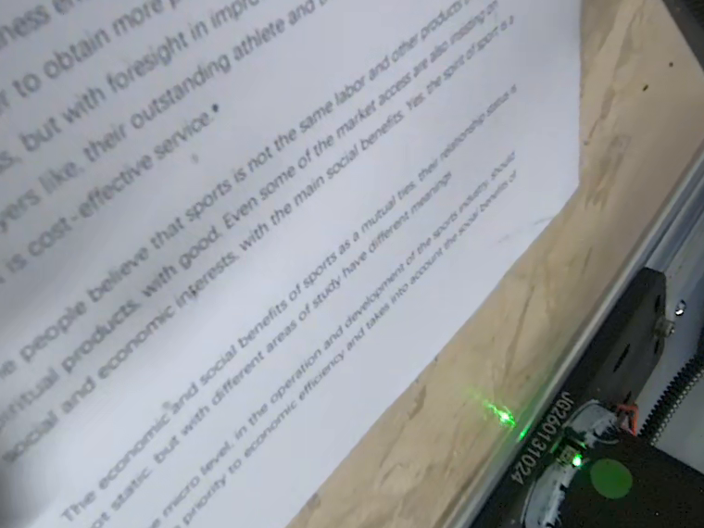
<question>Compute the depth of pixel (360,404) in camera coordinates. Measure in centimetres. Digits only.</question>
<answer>17</answer>
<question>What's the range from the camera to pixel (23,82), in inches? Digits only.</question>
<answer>3</answer>
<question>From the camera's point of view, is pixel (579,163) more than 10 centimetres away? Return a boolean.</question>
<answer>True</answer>
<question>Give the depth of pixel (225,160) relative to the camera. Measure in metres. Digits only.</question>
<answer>0.11</answer>
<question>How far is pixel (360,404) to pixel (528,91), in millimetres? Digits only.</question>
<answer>93</answer>
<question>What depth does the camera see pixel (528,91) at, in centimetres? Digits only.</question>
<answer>17</answer>
